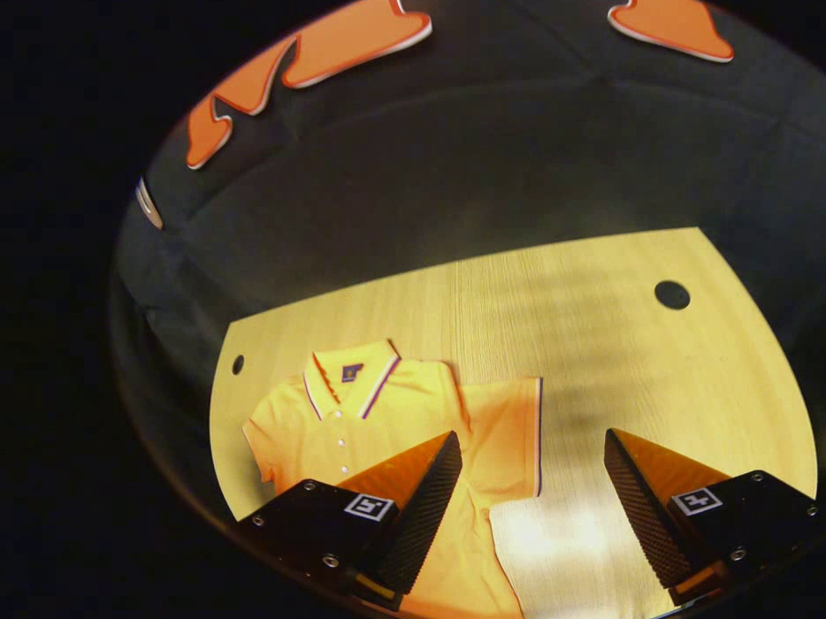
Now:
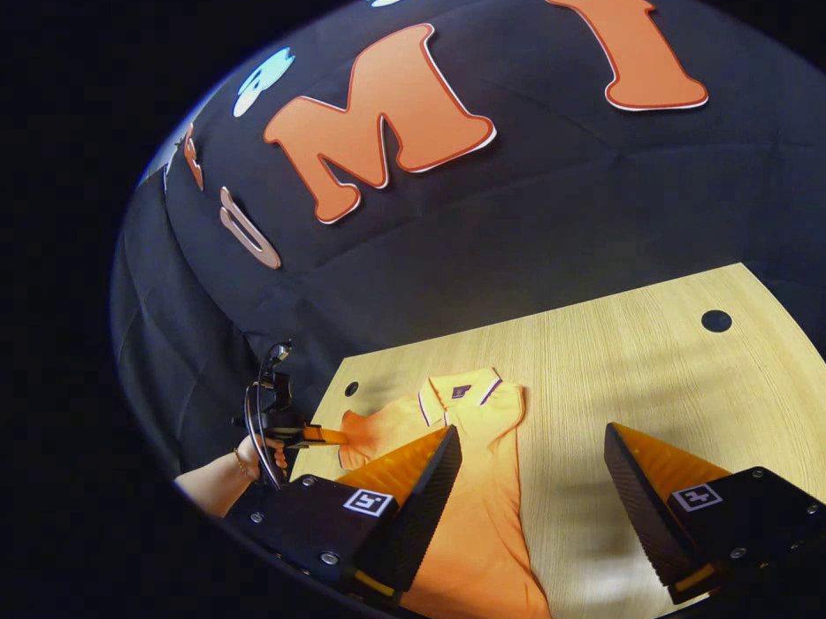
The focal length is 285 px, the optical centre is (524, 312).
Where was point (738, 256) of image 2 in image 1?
[697, 220]
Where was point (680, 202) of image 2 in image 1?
[655, 150]
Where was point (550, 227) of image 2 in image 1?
[477, 154]
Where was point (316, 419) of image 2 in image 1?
[213, 403]
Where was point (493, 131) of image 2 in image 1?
[427, 26]
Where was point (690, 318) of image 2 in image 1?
[641, 289]
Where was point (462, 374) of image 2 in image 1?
[352, 348]
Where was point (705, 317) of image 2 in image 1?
[658, 288]
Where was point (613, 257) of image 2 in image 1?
[552, 202]
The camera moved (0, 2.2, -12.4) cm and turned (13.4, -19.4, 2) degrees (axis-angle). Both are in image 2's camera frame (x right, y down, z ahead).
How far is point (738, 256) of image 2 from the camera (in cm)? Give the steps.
Same point in image 1: (697, 220)
Lens distortion: too large to triangulate
Depth by eye ≈ 45.8 cm
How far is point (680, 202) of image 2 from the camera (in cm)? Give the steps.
Same point in image 1: (655, 150)
Lens distortion: too large to triangulate
Depth by eye ≈ 38.3 cm
